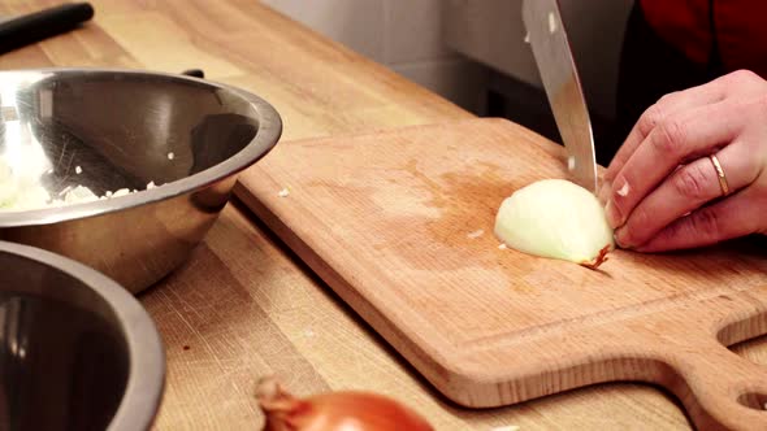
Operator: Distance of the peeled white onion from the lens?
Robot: 0.851 metres
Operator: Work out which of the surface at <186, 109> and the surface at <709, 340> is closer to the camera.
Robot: the surface at <709, 340>
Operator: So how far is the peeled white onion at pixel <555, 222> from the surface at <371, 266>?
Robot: 0.110 metres
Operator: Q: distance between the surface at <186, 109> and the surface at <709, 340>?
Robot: 0.318 metres
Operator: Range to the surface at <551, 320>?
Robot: 0.764 metres
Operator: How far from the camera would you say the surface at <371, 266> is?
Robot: 0.814 metres
